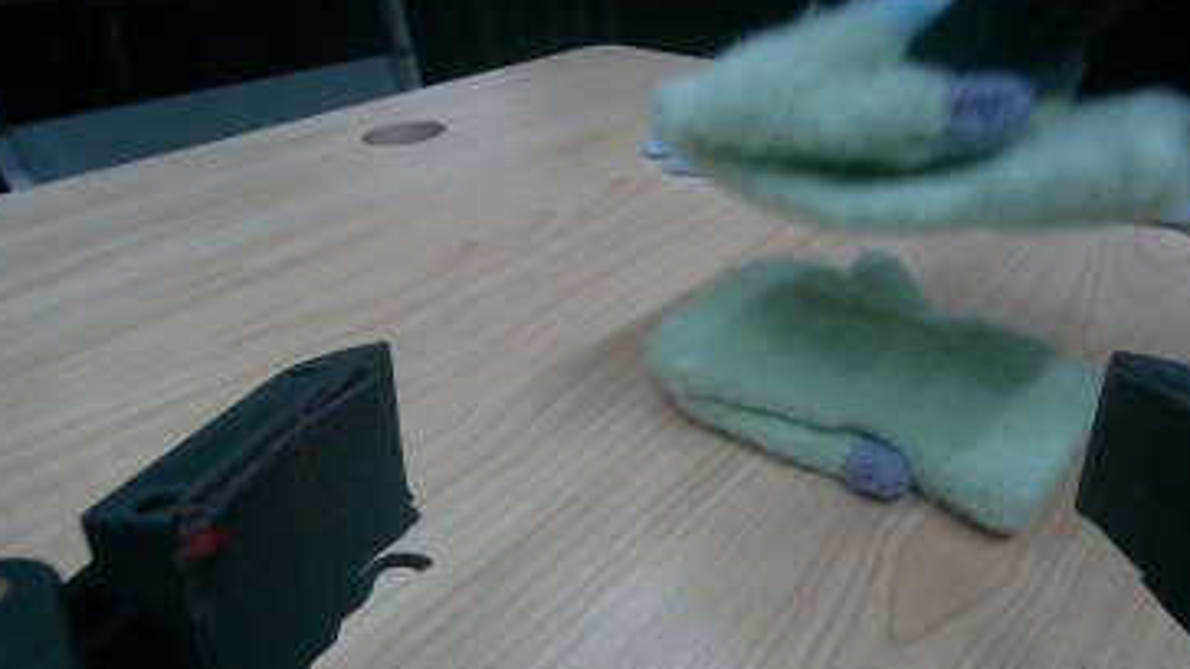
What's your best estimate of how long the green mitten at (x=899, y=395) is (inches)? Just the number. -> 4.0
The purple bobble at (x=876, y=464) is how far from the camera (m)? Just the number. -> 0.171
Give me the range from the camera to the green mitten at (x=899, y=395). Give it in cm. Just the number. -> 17.8
